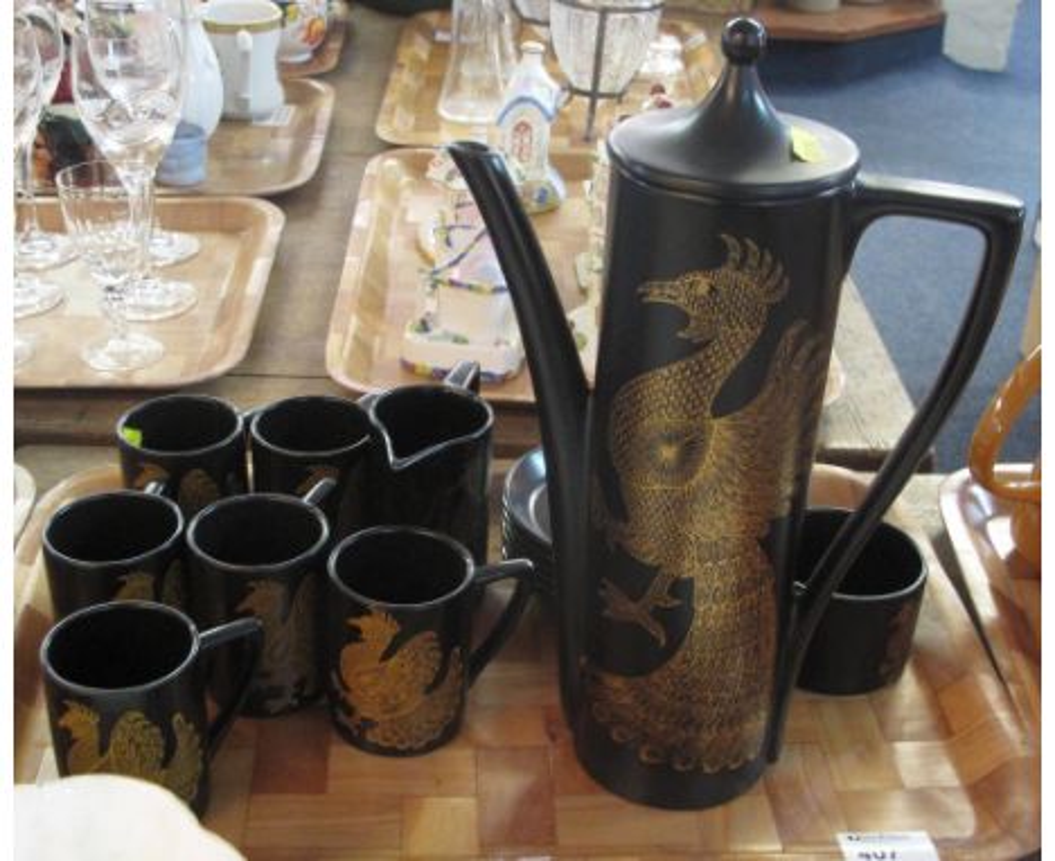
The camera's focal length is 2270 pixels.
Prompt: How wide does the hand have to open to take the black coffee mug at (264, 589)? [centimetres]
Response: About 5.8 cm, judging by the image.

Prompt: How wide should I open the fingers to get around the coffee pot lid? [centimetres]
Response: Just about 9.2 cm.

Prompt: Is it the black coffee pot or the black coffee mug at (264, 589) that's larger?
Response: Larger one: the black coffee pot.

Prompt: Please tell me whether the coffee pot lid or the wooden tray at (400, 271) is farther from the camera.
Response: The wooden tray sits farther back.

